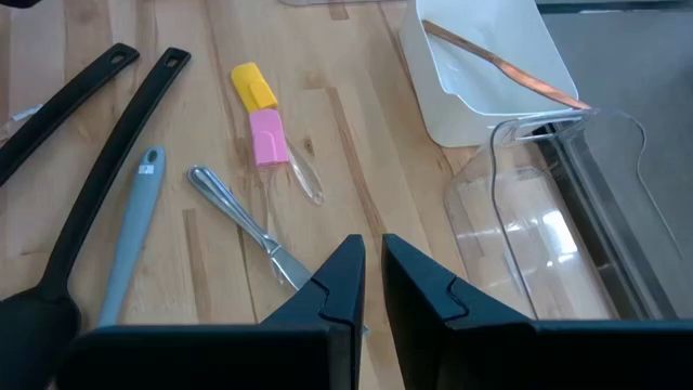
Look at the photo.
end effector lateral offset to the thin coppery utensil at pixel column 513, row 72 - 0.173 metres right
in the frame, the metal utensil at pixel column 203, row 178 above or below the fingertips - above
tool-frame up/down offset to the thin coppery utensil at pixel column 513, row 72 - 0.044 metres up
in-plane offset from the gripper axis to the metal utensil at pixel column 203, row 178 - 0.140 metres left; 0.045 metres down
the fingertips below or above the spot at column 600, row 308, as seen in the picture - above
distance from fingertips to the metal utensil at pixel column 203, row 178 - 0.256 metres
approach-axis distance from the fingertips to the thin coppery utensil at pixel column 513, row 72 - 0.305 metres
